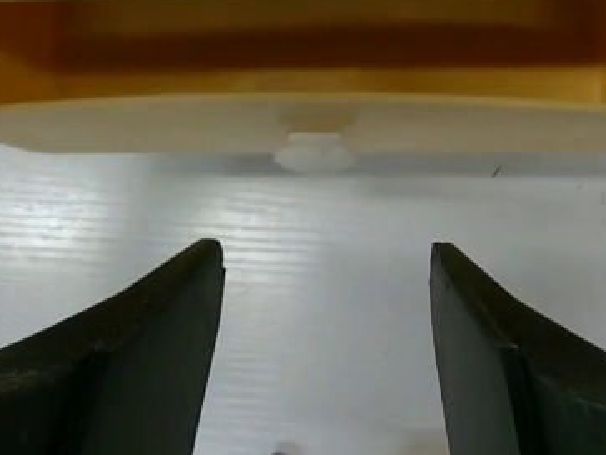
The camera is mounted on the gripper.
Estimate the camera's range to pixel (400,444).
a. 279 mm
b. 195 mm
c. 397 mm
a.

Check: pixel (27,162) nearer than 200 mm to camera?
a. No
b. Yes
a.

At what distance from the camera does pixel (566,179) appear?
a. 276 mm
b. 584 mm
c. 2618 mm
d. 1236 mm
a.

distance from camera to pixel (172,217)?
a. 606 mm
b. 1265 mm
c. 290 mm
c.

